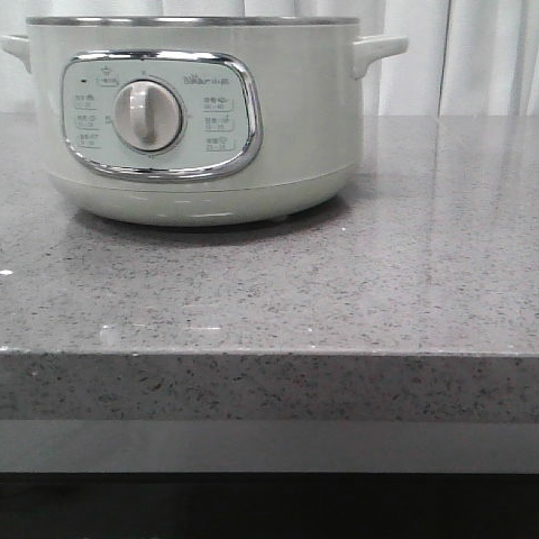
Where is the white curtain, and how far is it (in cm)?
(460, 58), 80.0 cm
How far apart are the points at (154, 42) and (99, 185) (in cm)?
9.7
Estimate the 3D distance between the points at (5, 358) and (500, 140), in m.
0.777
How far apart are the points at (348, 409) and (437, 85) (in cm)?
66.9
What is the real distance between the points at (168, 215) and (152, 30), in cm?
10.7
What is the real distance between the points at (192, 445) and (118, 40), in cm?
23.0
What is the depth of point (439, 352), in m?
0.251
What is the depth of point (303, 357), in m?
0.251
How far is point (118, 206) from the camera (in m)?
0.352
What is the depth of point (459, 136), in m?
0.840
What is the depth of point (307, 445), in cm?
29.6
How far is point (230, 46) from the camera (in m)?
0.318
